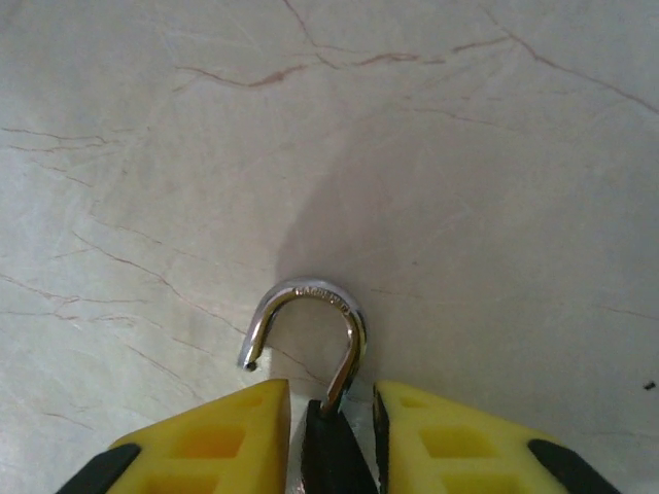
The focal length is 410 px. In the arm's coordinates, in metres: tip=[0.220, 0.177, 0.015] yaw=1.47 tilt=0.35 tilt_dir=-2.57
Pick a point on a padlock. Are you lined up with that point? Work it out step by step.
Padlock: at (327, 458)
Where the gripper would land: (331, 400)
Error right in the image ≈ 0.002 m
Error up in the image ≈ -0.004 m
Image right, in the arm's axes = (cos(yaw), sin(yaw)) = (cos(1.47), sin(1.47)) = (0.101, 0.995)
Image up, in the arm's axes = (-sin(yaw), cos(yaw)) = (-0.995, 0.101)
Move = error right × image right + error up × image up = 0.002 × (0.101, 0.995) + (-0.004) × (-0.995, 0.101) = (0.004, 0.002) m
Target = tip + move = (0.220, 0.177) + (0.004, 0.002) = (0.224, 0.179) m
Distance to move = √(0.004² + 0.002²) = 0.004 m
Lined up (within 0.02 m)? 0.004 < 0.02, so yes
